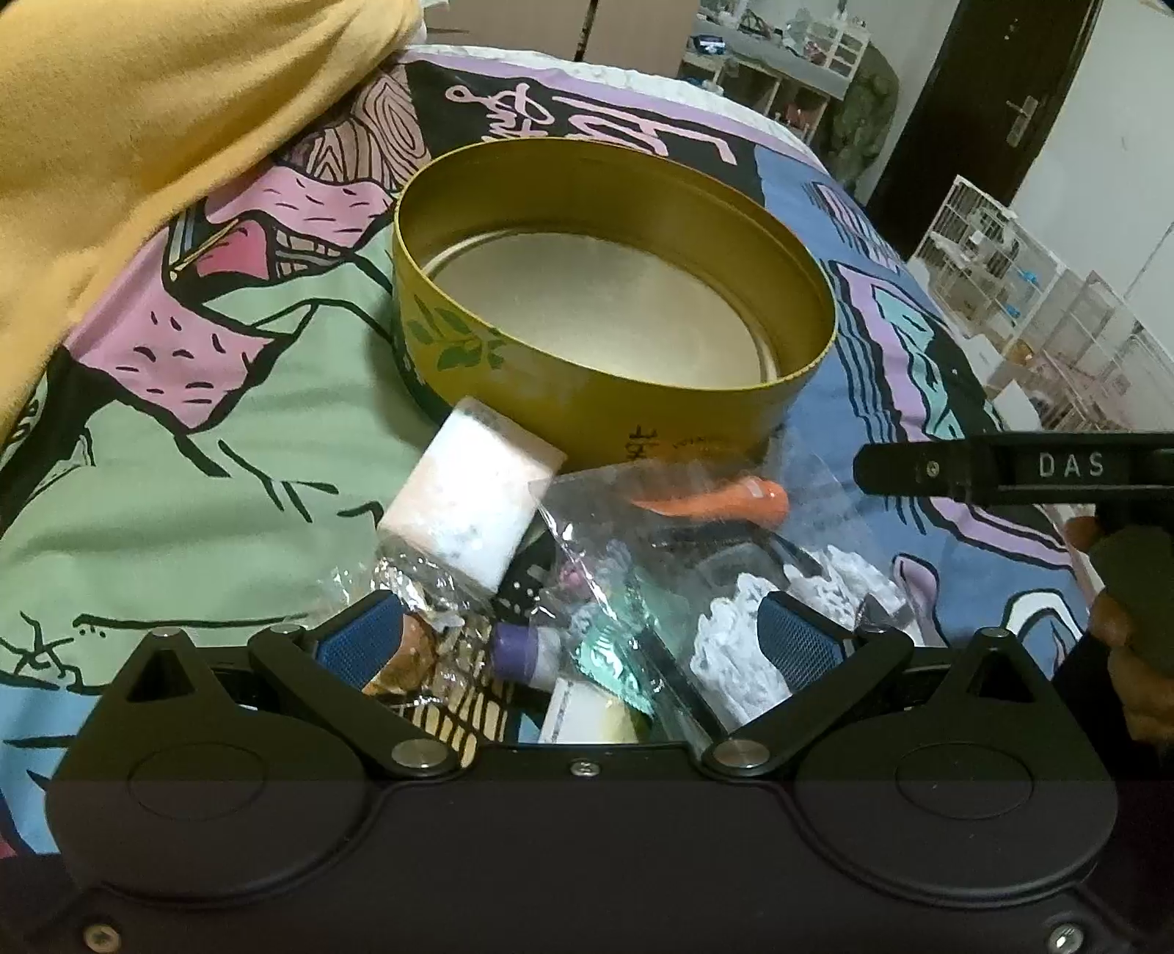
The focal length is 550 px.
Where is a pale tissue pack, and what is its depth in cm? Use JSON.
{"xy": [467, 505], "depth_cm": 22.5}
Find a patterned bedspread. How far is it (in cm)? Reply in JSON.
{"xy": [213, 445], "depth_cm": 23.5}
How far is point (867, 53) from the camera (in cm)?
200.6
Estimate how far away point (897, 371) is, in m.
0.42
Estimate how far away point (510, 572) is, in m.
0.23
